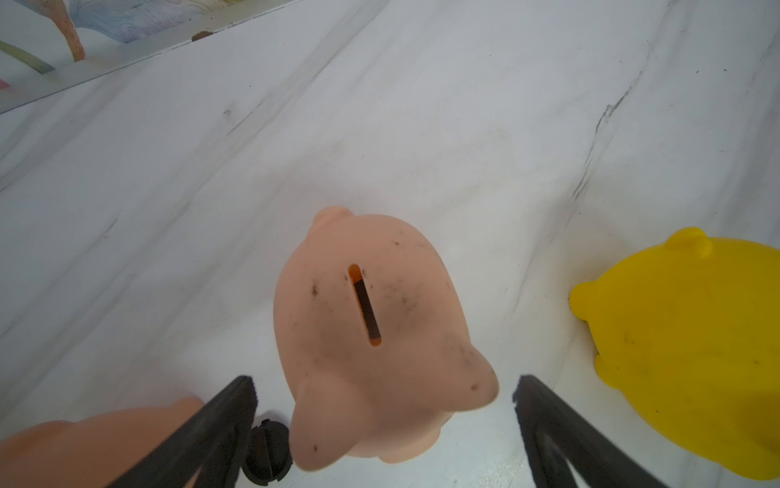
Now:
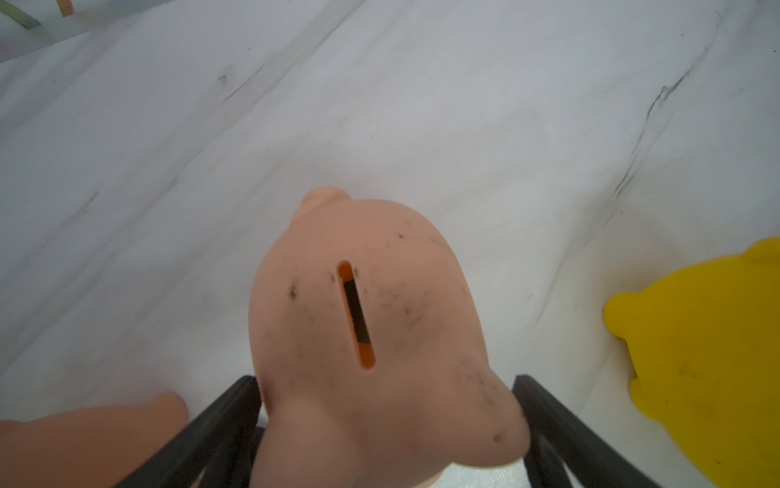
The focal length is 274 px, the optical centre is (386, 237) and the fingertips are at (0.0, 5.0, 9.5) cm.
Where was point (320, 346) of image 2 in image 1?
[335, 329]
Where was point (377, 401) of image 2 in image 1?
[381, 367]
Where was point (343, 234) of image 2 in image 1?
[351, 243]
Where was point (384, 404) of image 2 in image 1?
[387, 369]
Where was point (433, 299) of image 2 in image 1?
[423, 291]
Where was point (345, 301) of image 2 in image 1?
[355, 295]
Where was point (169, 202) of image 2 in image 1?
[182, 225]
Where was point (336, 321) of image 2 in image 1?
[351, 310]
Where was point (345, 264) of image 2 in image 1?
[354, 266]
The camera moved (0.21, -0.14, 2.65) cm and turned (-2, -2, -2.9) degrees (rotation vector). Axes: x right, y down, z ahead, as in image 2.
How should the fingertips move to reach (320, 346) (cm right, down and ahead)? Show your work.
Match in image 1: (335, 329)
Lens distortion: small
With the camera's turn undone = (335, 329) rotated by (2, 2, 2.9) degrees = (341, 316)
Disparity in y = 316 - 346 = -30 px
Pixels from centre = 316 - 237 = 79 px
Depth = (focal length * move down - pixels from centre * move ahead) / disparity = (274 * (-0.14) - 79 * 2.65) / (-30) = (-38.36 - 209.35) / (-30) = -247.71 / (-30) = 8.3 cm
Right of the camera: about -2.0 cm
Down from the camera: about 3.1 cm
Offset = (right, down, depth) - fingertips = (-2.0, 3.1, 8.3) - (0.0, 5.0, 9.5) = (-2.0, -1.9, -1.2) cm
Would closing now pinch that exact spot? no
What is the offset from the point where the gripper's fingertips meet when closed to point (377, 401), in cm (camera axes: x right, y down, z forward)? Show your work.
Match in image 1: (381, 367)
Lens distortion: small
With the camera's turn undone = (381, 367) rotated by (2, 2, 2.9) degrees = (384, 355)
Disparity in y = 355 - 401 = -46 px
Pixels from centre = 355 - 237 = 118 px
Depth = (focal length * move down - pixels from centre * move ahead) / disparity = (274 * (-0.14) - 118 * 2.65) / (-46) = (-38.36 - 312.7) / (-46) = -351.06 / (-46) = 7.6 cm
Right of the camera: about -0.3 cm
Down from the camera: about 4.3 cm
Offset = (right, down, depth) - fingertips = (-0.3, 4.3, 7.6) - (0.0, 5.0, 9.5) = (-0.3, -0.7, -1.9) cm
Would closing now pinch that exact spot? maybe
